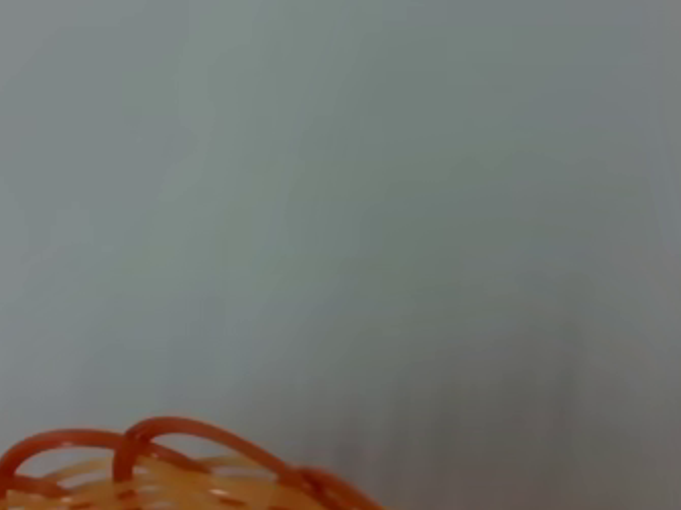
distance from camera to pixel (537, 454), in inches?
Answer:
10.4 in
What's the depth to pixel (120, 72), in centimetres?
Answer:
38.4 cm
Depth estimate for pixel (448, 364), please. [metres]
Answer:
0.284 m
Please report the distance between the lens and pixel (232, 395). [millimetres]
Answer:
316 mm
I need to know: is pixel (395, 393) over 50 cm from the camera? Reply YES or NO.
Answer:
NO
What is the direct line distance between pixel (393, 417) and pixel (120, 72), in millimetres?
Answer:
158 mm
